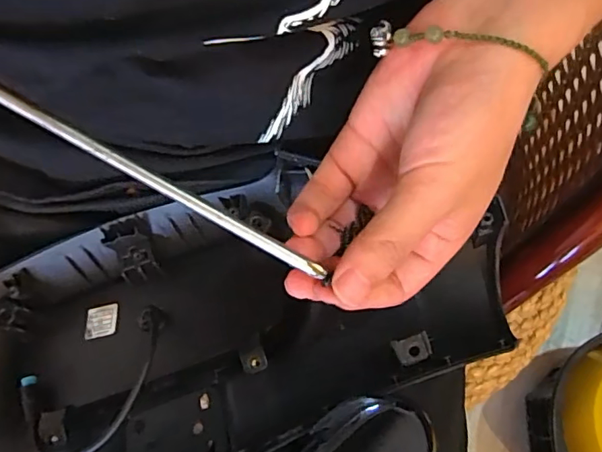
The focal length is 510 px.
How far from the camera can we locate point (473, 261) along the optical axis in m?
0.274

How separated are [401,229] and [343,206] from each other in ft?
0.169

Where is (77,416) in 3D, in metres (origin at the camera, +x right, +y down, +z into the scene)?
(-0.115, 0.102, 0.296)

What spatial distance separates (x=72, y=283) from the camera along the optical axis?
331mm

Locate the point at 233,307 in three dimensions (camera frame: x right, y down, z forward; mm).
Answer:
(-36, 48, 310)

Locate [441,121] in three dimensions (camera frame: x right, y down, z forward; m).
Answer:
(0.053, -0.039, 0.186)

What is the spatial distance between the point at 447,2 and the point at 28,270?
0.879 feet

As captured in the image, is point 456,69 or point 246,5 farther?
point 246,5

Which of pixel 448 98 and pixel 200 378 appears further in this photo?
pixel 200 378

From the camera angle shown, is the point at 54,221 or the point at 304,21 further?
the point at 54,221

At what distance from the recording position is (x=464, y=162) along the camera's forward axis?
18.9 cm

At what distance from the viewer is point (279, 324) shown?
0.957 feet

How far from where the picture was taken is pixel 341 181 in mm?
234

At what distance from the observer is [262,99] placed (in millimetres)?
263

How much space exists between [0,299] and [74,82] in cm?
14.6

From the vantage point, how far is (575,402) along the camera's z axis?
1.904 feet

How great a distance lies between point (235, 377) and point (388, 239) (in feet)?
0.454

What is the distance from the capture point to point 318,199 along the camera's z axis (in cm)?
23.1

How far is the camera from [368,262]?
0.638ft

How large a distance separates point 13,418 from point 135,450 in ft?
0.249

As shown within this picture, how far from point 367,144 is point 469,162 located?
5.3 centimetres

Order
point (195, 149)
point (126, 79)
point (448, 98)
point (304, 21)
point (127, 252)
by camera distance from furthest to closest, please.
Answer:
point (127, 252) > point (195, 149) > point (126, 79) > point (304, 21) > point (448, 98)

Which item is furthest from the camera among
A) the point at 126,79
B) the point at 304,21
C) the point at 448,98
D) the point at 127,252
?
the point at 127,252
